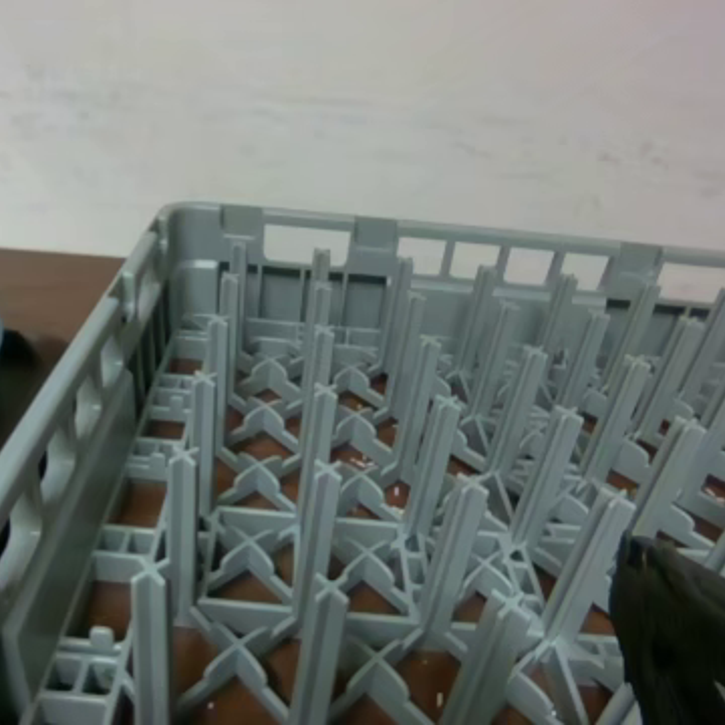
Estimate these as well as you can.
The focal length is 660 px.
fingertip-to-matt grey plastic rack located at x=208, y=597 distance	19.6 centimetres
